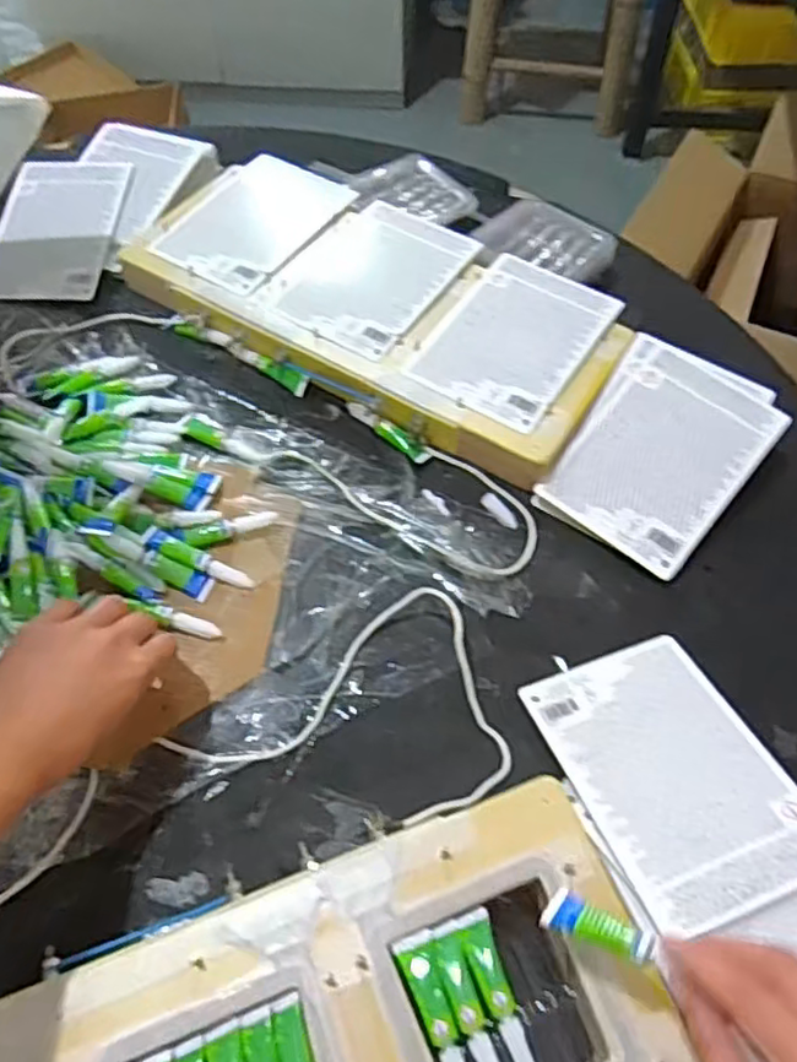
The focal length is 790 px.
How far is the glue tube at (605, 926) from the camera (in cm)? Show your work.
Edges: (546, 905), (657, 949)
Real size ≈ 5.5 cm
Size in pixels = √((657 − 546)² + (949 − 905)²) = 119 px
Distance = focal length × real size / size in pixels = 790 × 5.5 / 119 = 36.5 cm
